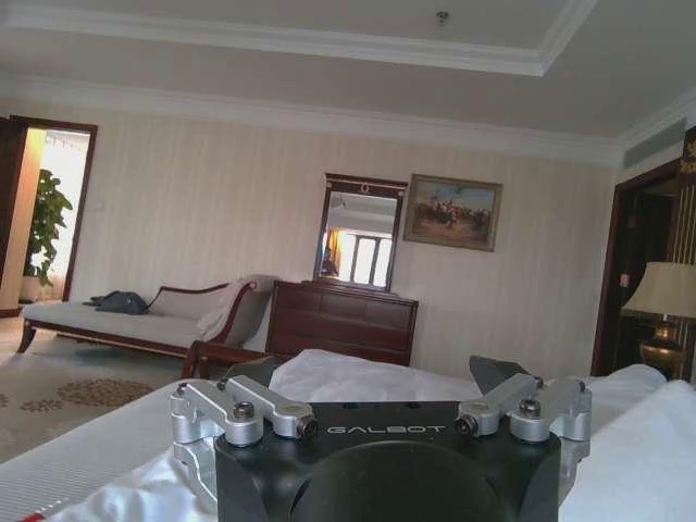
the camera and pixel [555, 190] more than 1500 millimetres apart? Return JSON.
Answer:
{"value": true}
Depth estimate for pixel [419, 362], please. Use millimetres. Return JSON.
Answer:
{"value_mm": 3652}
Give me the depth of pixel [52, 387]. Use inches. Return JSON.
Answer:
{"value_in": 104.2}
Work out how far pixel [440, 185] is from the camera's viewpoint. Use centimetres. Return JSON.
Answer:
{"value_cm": 370.5}
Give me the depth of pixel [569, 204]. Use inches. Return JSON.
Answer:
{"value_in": 141.8}
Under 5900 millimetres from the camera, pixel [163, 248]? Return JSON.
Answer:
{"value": true}
